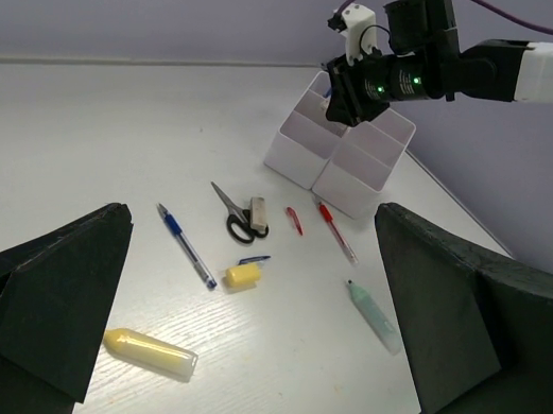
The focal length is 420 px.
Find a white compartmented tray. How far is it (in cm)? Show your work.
Position in the image: (332, 159)
Edge pixels: (288, 117), (389, 173)
Apparent span = sqrt((389 - 288)**2 + (173 - 117)**2) = 115 px
Physical span ~ 18.5 cm
Distance from the camera = focal length * physical span / apparent span = 420 * 18.5 / 115 = 67.6 cm
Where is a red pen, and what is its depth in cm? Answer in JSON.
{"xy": [325, 212], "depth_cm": 65.4}
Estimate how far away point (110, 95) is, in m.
0.673
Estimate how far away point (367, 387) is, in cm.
46.9
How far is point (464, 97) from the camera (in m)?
0.859
